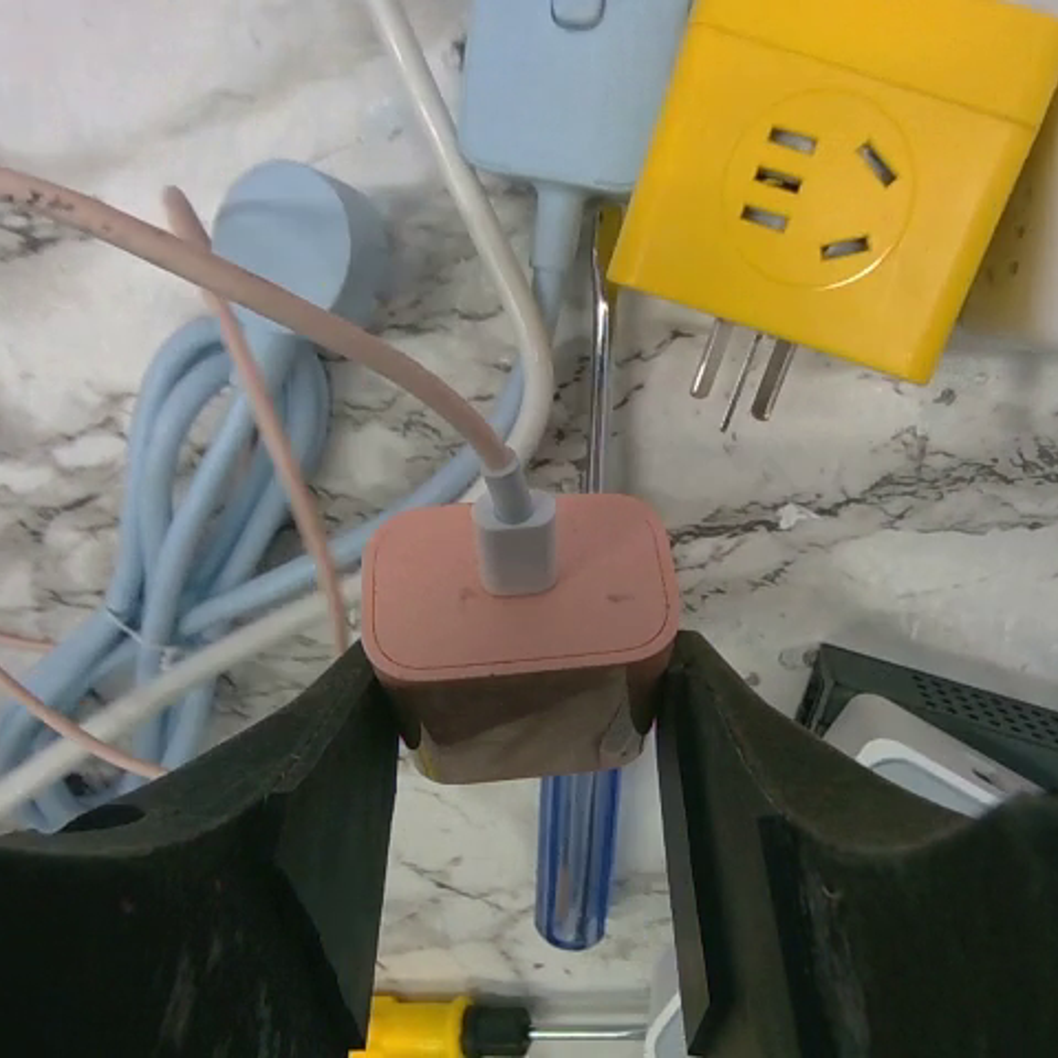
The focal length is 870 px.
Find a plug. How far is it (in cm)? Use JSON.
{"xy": [834, 159], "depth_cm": 13.9}
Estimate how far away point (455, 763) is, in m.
0.14
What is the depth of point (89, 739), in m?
0.24
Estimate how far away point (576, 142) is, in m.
0.18
